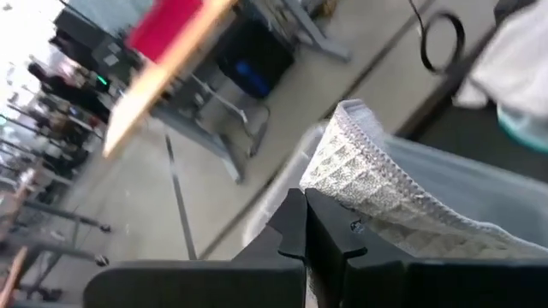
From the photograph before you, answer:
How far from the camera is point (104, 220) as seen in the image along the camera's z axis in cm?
381.0

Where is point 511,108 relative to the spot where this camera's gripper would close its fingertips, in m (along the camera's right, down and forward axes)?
(0.282, -0.079, 0.231)

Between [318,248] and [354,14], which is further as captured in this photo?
[354,14]

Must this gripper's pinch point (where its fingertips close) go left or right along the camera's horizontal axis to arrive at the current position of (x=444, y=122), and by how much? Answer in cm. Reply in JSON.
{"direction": "right", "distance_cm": 24.1}

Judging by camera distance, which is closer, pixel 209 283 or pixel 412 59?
pixel 209 283

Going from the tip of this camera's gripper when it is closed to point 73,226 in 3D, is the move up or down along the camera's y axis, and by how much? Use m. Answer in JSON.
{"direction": "down", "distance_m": 0.831}

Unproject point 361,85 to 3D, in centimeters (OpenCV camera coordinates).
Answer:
(56.1, -46.5, 181.8)

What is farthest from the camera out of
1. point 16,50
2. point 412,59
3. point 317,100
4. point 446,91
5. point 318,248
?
point 16,50

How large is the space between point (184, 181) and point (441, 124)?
8.919ft

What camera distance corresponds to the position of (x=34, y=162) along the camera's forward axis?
4.566m

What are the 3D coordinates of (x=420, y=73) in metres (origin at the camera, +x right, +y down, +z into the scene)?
(0.810, -0.470, 1.545)

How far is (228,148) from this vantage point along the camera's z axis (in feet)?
8.431

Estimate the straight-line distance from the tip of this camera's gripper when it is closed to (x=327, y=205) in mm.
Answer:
25

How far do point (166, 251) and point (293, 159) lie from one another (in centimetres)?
243.0

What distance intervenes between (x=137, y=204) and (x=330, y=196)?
3.727 metres

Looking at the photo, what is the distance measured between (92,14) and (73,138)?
3.049 meters

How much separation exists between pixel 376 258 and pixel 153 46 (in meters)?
2.163

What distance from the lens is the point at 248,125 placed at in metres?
2.518

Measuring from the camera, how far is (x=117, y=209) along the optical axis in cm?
371.0

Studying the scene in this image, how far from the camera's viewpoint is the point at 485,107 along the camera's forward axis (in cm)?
38.1

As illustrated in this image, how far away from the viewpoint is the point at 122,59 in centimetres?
258.9

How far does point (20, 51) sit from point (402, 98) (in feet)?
16.131

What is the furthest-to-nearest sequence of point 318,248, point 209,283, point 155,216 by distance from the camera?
1. point 155,216
2. point 318,248
3. point 209,283

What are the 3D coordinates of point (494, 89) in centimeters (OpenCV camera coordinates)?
(28.3, -8.7, 35.5)

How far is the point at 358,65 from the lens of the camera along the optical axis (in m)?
1.945

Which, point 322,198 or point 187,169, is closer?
point 322,198

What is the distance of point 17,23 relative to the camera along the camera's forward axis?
11.836 feet
